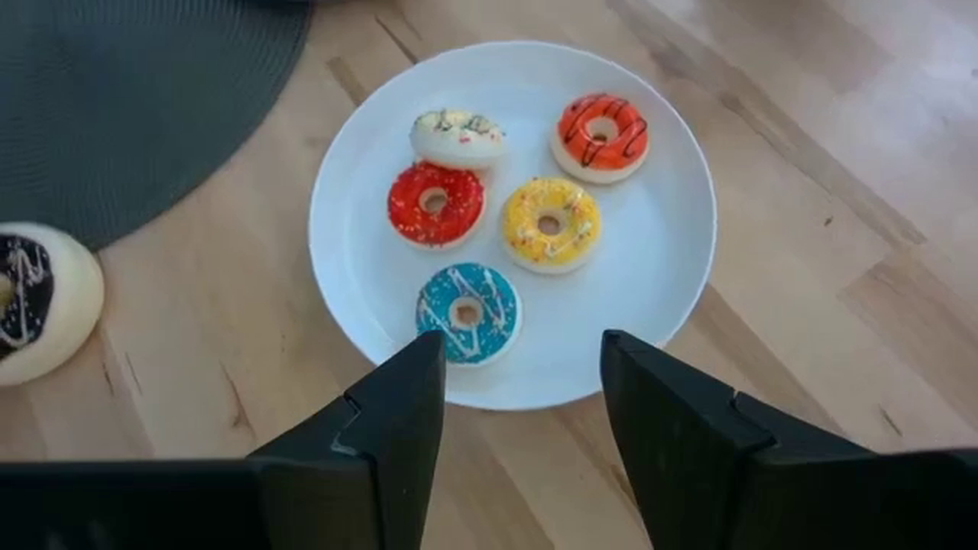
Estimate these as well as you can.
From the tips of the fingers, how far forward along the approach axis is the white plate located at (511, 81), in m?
Around 0.204 m forward.
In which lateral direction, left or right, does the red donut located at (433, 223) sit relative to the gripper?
For the red donut located at (433, 223), it's left.
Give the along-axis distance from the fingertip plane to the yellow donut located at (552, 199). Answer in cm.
Roughly 14.3 cm.
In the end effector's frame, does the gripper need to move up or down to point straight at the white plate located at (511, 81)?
The gripper should go up.
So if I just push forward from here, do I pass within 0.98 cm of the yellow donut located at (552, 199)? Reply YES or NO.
NO
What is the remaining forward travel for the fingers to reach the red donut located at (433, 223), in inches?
Close to 5.5 in.
